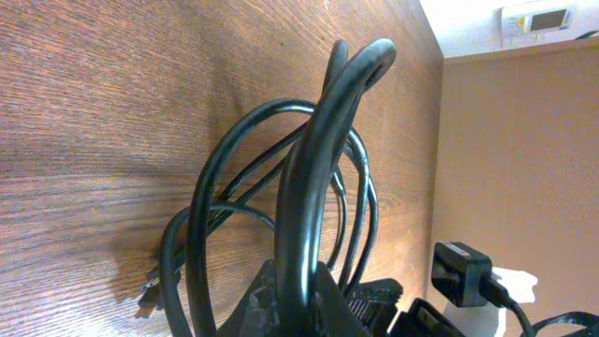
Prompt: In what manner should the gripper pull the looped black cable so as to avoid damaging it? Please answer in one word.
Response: Gently

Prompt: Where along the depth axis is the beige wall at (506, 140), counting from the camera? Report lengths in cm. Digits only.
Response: 78.8

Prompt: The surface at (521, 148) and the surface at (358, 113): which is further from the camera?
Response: surface at (521, 148)

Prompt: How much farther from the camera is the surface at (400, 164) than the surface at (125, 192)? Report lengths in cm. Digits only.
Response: 41.1

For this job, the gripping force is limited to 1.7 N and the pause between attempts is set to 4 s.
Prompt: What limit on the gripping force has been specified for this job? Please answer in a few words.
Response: 1.7 N

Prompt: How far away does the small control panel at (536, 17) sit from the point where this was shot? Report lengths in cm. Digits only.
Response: 64.1

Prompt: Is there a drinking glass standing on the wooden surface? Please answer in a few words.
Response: No, there is none.

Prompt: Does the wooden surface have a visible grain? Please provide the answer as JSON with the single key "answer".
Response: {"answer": "yes"}

